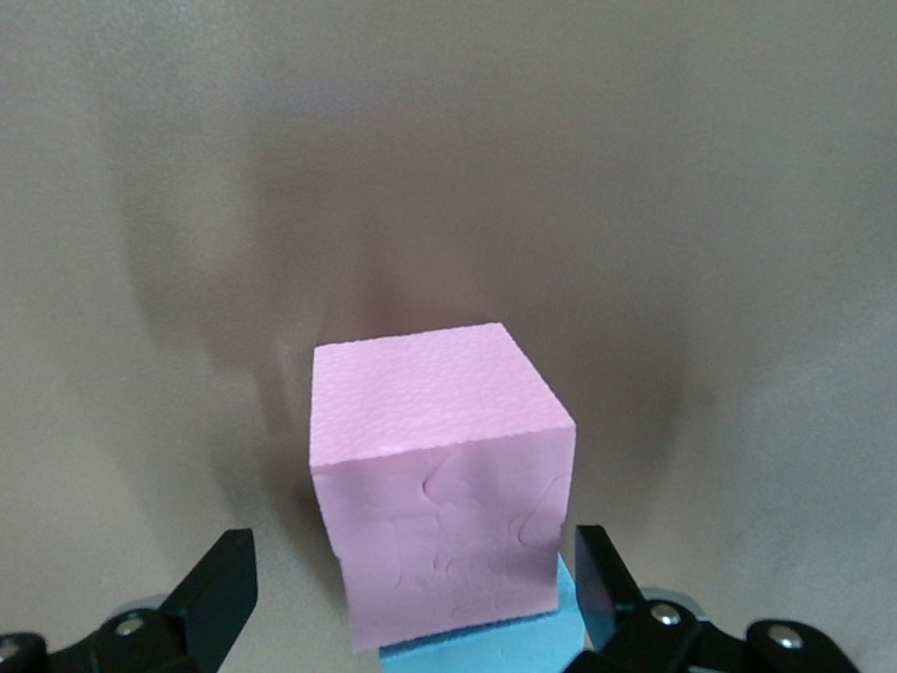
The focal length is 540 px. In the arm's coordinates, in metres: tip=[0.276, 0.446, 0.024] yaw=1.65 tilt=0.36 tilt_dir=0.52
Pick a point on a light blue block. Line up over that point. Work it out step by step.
Light blue block: at (540, 644)
Going straight down, the gripper lands at: (416, 536)
Error right in the picture ≈ 0.032 m
Error up in the picture ≈ -0.019 m
Picture right, in the arm's axes = (cos(yaw), sin(yaw)) = (cos(1.65), sin(1.65)) = (-0.079, 0.997)
Picture up, in the arm's axes = (-sin(yaw), cos(yaw)) = (-0.997, -0.079)
Move = error right × picture right + error up × picture up = 0.032 × (-0.079, 0.997) + (-0.019) × (-0.997, -0.079) = (0.016, 0.033) m
Target = tip + move = (0.276, 0.446) + (0.016, 0.033) = (0.292, 0.479) m
Length of the move = √(0.016² + 0.033²) = 0.037 m
Already lined up (within 0.02 m)? 0.037 ≥ 0.02, so no
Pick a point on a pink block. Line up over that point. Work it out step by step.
Pink block: at (443, 440)
Going straight down, the gripper lands at: (416, 536)
Error right in the picture ≈ 0.005 m
Error up in the picture ≈ 0.054 m
Picture right, in the arm's axes = (cos(yaw), sin(yaw)) = (cos(1.65), sin(1.65)) = (-0.079, 0.997)
Picture up, in the arm's axes = (-sin(yaw), cos(yaw)) = (-0.997, -0.079)
Move = error right × picture right + error up × picture up = 0.005 × (-0.079, 0.997) + 0.054 × (-0.997, -0.079) = (-0.054, 0.001) m
Target = tip + move = (0.276, 0.446) + (-0.054, 0.001) = (0.222, 0.447) m
Length of the move = √((-0.054)² + 0.001²) = 0.054 m
Already lined up (within 0.02 m)? 0.054 ≥ 0.02, so no
